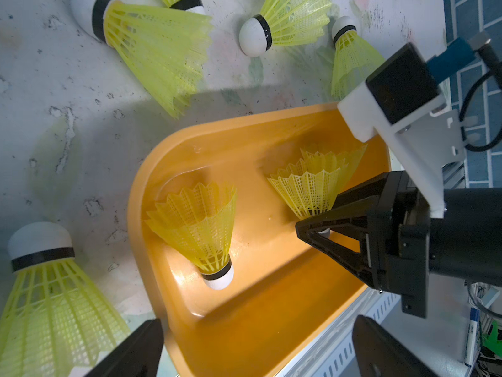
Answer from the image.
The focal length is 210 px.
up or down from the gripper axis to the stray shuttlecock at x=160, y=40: up
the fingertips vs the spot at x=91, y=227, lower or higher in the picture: lower
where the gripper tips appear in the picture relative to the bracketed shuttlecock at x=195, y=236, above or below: below
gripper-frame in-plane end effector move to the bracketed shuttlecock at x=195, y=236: left by 0.040 metres / up by 0.008 metres
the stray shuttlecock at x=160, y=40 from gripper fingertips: 0.159 metres
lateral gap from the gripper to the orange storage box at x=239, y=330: left by 0.015 metres
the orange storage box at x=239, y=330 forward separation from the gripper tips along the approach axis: 0.051 metres
